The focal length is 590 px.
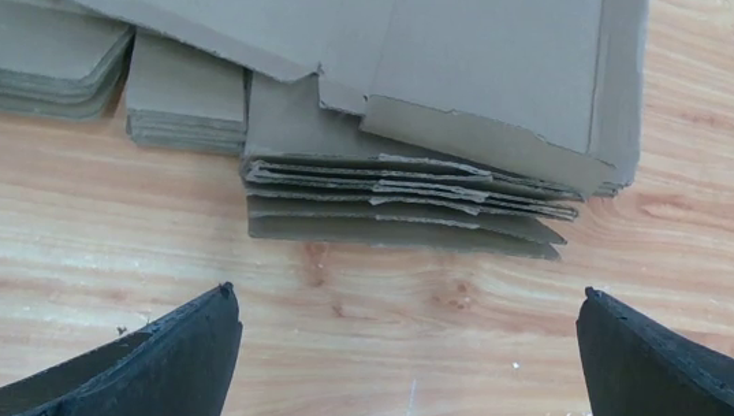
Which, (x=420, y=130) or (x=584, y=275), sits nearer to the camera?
(x=420, y=130)

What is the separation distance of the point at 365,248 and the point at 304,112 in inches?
3.34

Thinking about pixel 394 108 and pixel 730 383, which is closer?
pixel 730 383

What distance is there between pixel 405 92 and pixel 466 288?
4.84 inches

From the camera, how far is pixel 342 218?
0.961 ft

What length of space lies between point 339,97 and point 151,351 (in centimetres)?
24.3

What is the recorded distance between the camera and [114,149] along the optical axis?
32.3 centimetres

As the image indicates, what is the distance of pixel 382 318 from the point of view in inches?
13.40

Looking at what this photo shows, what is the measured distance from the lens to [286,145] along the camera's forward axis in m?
0.313

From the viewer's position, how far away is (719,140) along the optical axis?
44.8 cm

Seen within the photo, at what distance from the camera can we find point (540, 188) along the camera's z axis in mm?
301

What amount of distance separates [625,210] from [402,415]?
0.214 m

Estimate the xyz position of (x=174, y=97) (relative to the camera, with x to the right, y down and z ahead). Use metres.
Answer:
(-0.094, -0.054, 0.301)

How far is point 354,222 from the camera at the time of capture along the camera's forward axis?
295 millimetres

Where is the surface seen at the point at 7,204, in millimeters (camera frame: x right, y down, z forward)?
(-176, -1, 303)

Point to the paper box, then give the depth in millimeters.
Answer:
(480,7), 376 millimeters

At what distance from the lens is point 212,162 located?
336mm

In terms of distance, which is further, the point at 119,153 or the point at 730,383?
the point at 119,153
